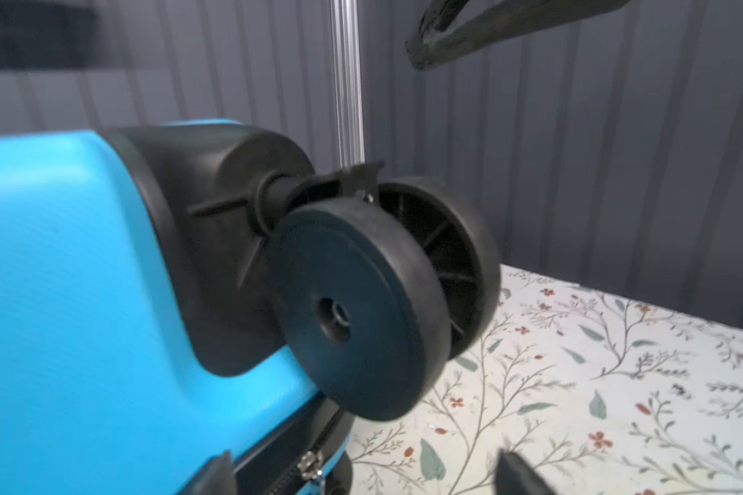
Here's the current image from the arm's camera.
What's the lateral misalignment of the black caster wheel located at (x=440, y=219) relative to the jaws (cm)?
right: 2 cm
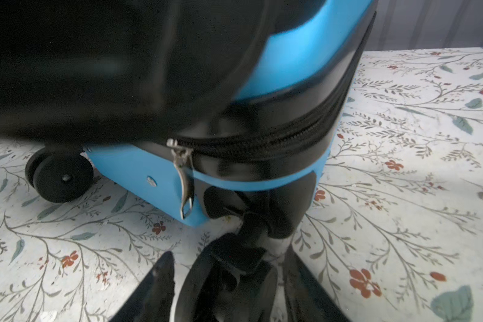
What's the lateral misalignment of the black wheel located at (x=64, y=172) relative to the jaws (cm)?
left: 20 cm
